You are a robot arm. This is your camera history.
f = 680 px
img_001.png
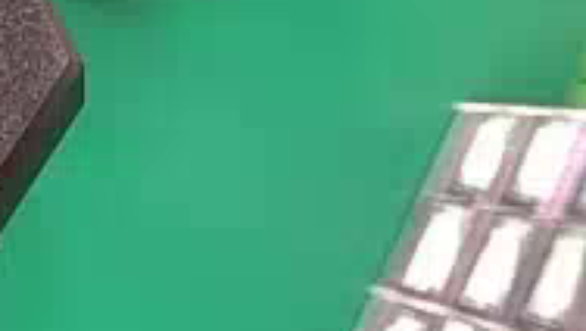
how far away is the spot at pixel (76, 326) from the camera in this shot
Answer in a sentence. The depth of the spot at pixel (76, 326) is 12.6 inches.
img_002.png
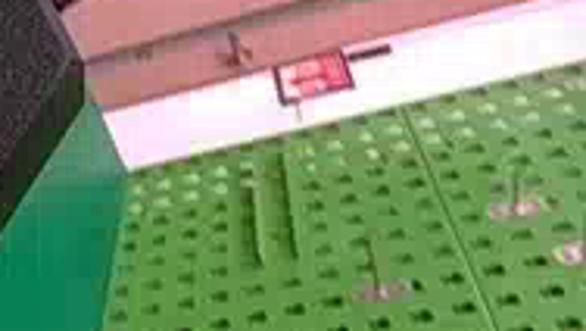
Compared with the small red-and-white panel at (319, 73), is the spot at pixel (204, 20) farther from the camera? Yep.
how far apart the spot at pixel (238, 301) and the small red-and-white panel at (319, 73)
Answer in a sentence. The small red-and-white panel at (319, 73) lies at a distance from the spot at pixel (238, 301) of about 32.5 inches.
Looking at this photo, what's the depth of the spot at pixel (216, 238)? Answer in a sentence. The range from the camera to the spot at pixel (216, 238) is 39.7 inches.
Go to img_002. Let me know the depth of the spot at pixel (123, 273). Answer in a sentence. The spot at pixel (123, 273) has a depth from the camera of 39.0 inches.
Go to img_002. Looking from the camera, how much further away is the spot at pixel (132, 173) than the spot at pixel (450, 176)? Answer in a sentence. The spot at pixel (132, 173) is farther from the camera than the spot at pixel (450, 176) by 7.5 inches.
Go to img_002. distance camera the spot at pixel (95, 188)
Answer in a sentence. Seen from the camera, the spot at pixel (95, 188) lies at a depth of 40.1 inches.
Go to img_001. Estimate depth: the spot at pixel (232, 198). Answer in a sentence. The camera is separated from the spot at pixel (232, 198) by 15.1 inches.
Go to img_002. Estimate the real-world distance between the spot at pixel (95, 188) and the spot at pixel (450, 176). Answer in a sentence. Measured point to point, the spot at pixel (95, 188) and the spot at pixel (450, 176) are 21.0 inches apart.
